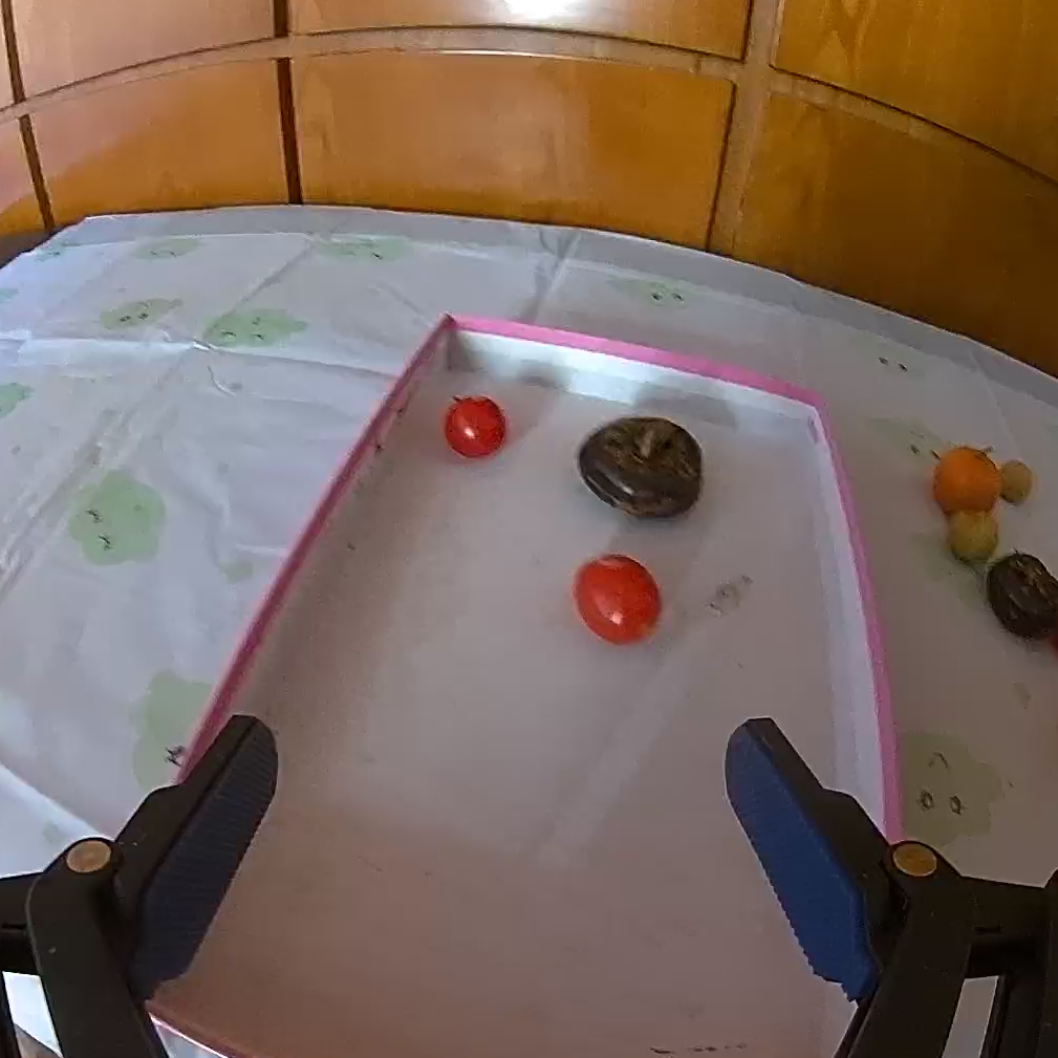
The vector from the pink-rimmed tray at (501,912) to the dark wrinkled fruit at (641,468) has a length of 16 cm.
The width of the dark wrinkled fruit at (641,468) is 5 cm.
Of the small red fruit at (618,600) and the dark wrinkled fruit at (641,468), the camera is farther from the dark wrinkled fruit.
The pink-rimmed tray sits 15 cm from the camera.
